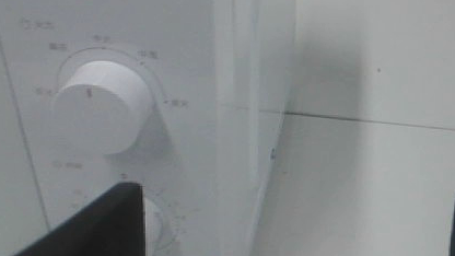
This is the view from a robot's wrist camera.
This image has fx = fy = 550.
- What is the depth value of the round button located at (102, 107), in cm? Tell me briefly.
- Estimated at 22.6cm.
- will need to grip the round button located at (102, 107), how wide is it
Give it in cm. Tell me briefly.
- Maybe 3.5cm.
